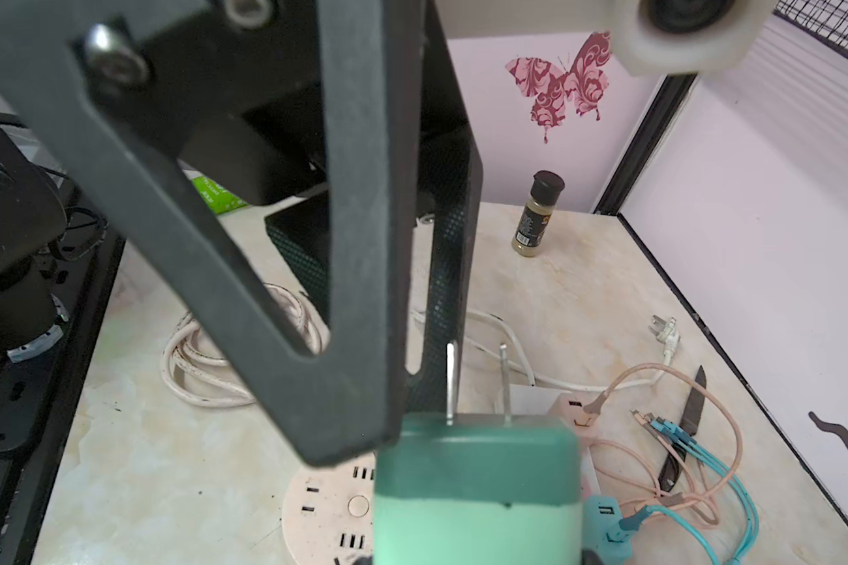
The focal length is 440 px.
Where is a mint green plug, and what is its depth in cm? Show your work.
Position in the image: (477, 483)
Endpoints: (376, 547), (579, 553)
Apparent size = √((579 − 376)² + (553 − 547)²) = 203 px
Actual size ≈ 3.9 cm
Depth = focal length × actual size ÷ apparent size = 440 × 3.9 ÷ 203 = 8.5 cm
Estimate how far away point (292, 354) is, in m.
0.067
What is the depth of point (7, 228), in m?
0.264
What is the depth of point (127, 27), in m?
0.064
